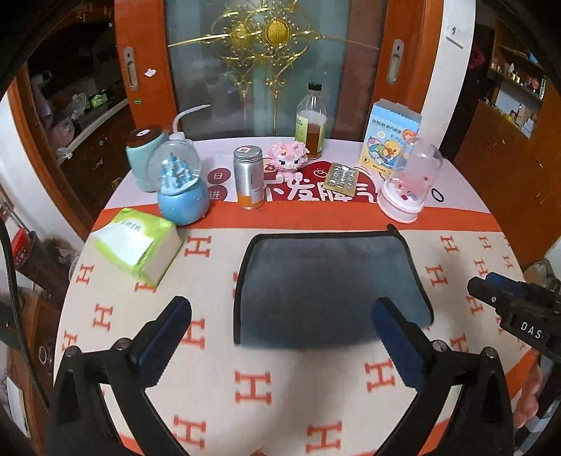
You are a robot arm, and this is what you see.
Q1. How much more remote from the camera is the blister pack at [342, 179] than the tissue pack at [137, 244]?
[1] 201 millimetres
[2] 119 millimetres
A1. 1

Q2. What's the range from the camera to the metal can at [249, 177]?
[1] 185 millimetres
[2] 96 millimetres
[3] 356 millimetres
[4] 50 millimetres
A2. 3

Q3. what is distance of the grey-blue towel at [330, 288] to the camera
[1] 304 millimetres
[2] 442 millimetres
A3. 1

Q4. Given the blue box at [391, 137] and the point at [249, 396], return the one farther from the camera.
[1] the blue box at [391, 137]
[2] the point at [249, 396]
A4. 1

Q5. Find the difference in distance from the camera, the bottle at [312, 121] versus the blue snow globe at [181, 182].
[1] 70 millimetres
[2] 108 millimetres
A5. 2

